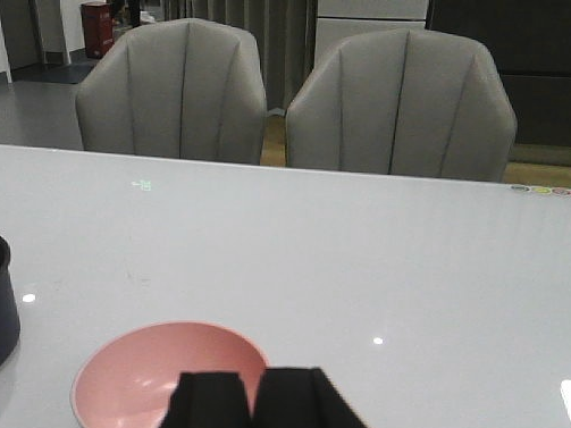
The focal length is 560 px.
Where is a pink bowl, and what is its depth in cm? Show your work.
Position in the image: (122, 391)
Opposite edges: (82, 426), (247, 339)
Size in the image = sqrt((247 - 82)**2 + (426 - 339)**2) = 187 px
Physical size ~ 12.8 cm
Distance = focal length * physical size / size in the image = 560 * 12.8 / 187 = 38.3 cm
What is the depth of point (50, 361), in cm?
48.5
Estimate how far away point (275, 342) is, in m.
0.508
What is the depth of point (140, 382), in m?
0.417
